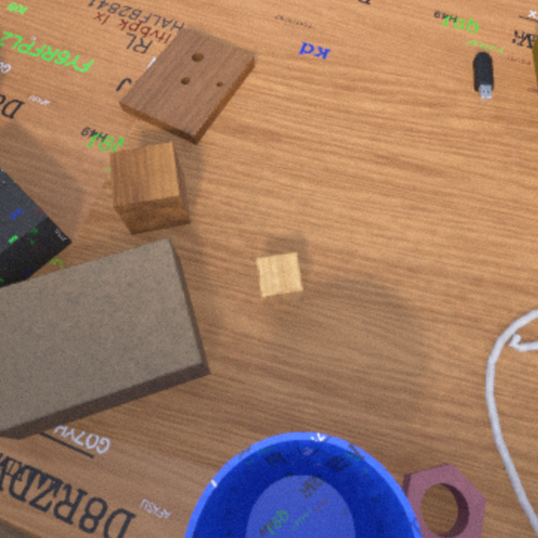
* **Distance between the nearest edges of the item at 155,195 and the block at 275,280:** 5.8 centimeters
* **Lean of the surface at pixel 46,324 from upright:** 90 deg
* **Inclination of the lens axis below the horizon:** 69 deg
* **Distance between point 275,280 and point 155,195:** 9.0 centimeters
